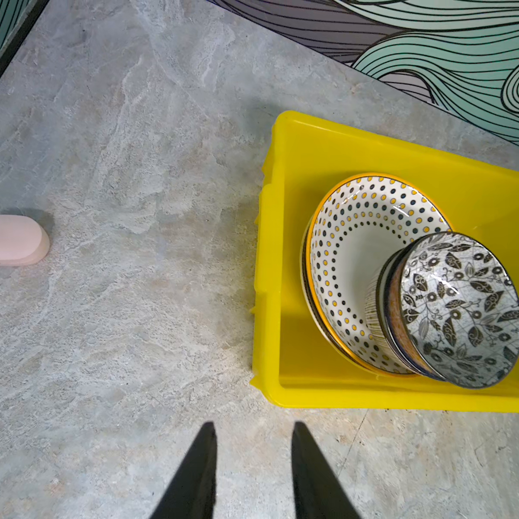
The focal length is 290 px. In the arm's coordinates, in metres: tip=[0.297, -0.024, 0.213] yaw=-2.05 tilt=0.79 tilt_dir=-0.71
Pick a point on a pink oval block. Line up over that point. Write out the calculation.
Pink oval block: pixel (1, 238)
Going straight down, the gripper lands at: (201, 387)
Gap right in the image ≈ -0.181 m
Gap up in the image ≈ 0.120 m
Image right, in the arm's axes = (cos(yaw), sin(yaw)) = (cos(-2.05), sin(-2.05)) = (-0.461, -0.887)
Image up, in the arm's axes = (-sin(yaw), cos(yaw)) = (0.887, -0.461)
Move = gap right · image right + gap up · image up = -0.181 · (-0.461, -0.887) + 0.120 · (0.887, -0.461) = (0.190, 0.105) m
Goal = tip + move = (0.297, -0.024) + (0.190, 0.105) = (0.487, 0.081) m
Distance to move = √(0.190² + 0.105²) = 0.217 m
Already lined up (within 0.02 m)? 0.217 ≥ 0.02, so no
